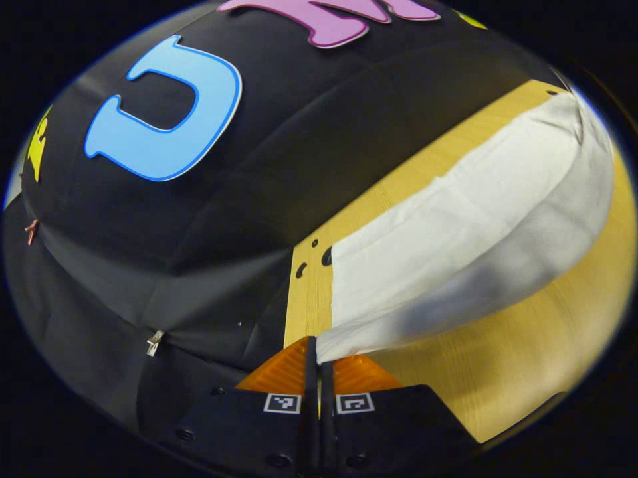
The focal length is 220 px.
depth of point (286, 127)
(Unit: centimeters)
30.2 cm
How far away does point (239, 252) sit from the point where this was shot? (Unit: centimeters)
54.9 cm
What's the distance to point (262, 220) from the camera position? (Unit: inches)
18.8 in
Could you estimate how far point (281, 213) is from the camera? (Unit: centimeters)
47.7 cm
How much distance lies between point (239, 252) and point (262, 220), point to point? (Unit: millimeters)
142 mm
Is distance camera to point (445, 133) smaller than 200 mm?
No
